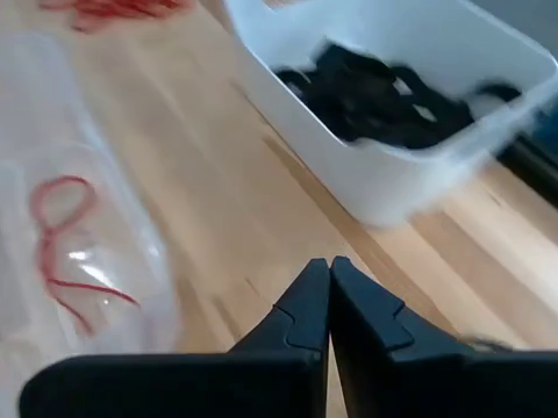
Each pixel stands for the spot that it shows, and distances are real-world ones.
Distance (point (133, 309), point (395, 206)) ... 16.3 cm.
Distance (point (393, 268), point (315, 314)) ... 17.5 cm.
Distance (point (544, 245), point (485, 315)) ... 7.1 cm.
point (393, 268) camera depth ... 23.1 cm.
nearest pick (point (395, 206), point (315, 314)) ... Point (315, 314).
